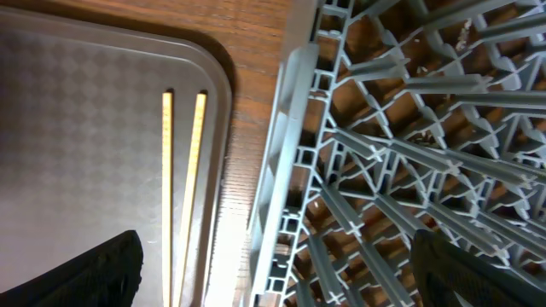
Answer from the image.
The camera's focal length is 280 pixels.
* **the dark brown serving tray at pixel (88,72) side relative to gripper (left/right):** Left
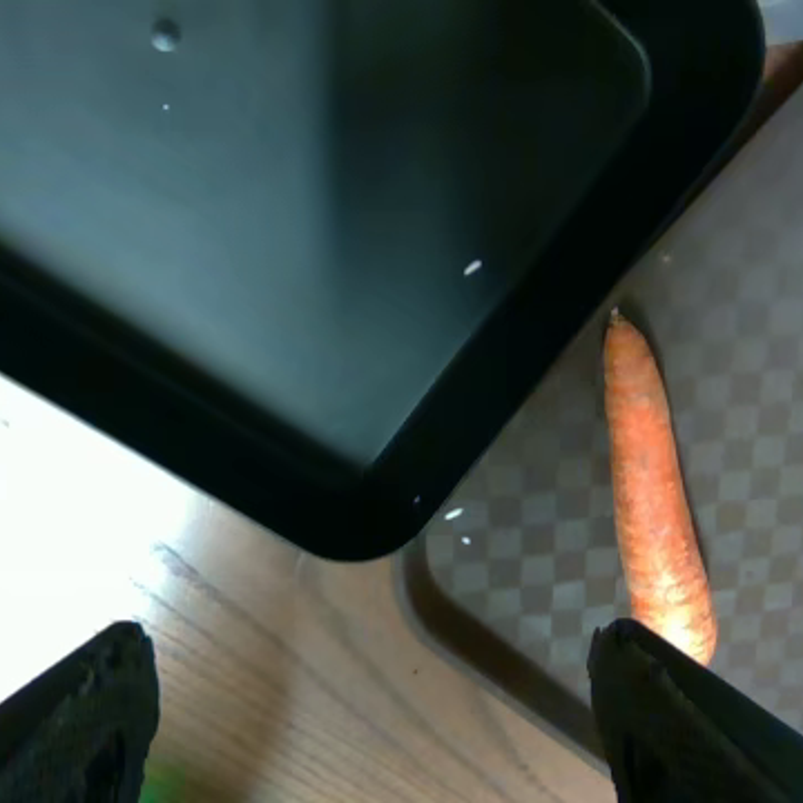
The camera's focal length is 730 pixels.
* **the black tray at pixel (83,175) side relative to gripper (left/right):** Left
